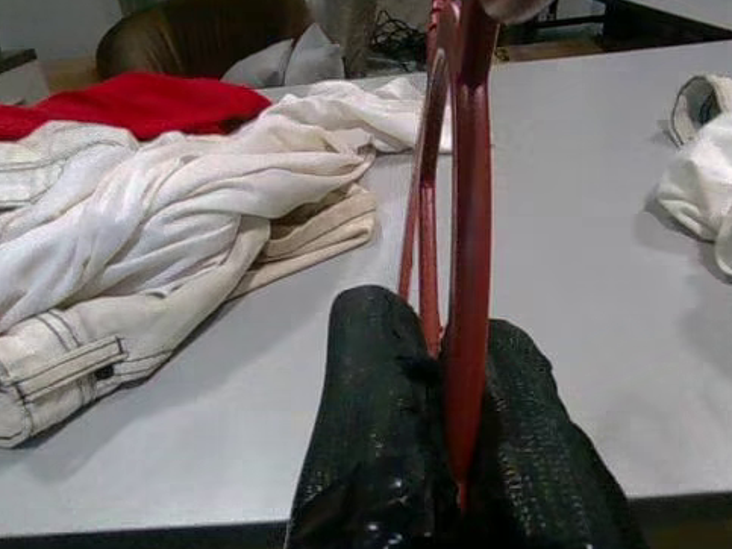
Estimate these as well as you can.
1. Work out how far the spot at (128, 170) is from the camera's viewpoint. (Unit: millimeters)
321 millimeters.
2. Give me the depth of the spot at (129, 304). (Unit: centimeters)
29.2 centimeters.
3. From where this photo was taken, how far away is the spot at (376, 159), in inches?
21.4 inches.
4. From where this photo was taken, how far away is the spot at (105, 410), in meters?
0.285 meters.
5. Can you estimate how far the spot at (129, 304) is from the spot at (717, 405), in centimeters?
26.3 centimeters.
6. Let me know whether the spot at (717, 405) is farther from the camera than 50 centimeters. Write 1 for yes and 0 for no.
0
